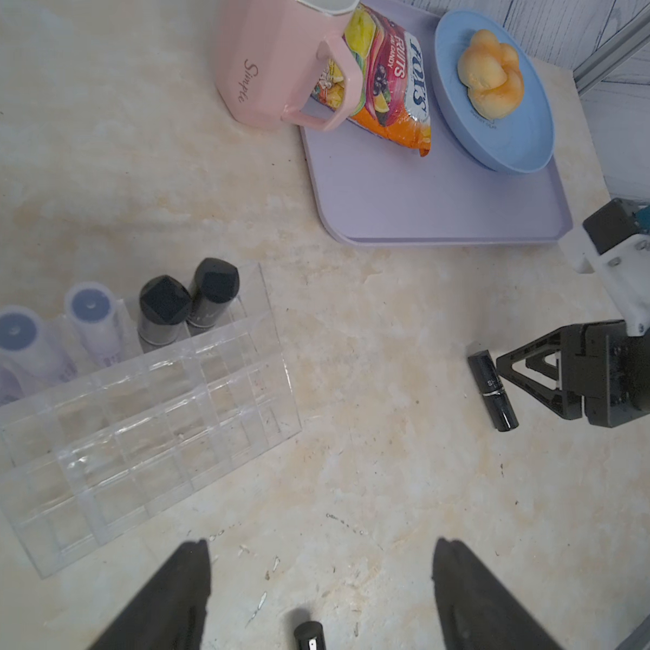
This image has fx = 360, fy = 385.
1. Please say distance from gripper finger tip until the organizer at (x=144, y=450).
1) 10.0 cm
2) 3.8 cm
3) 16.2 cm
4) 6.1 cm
3
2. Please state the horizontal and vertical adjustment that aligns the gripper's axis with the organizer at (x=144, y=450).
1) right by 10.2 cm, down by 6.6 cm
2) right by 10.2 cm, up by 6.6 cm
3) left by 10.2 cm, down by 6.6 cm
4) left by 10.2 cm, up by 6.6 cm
3
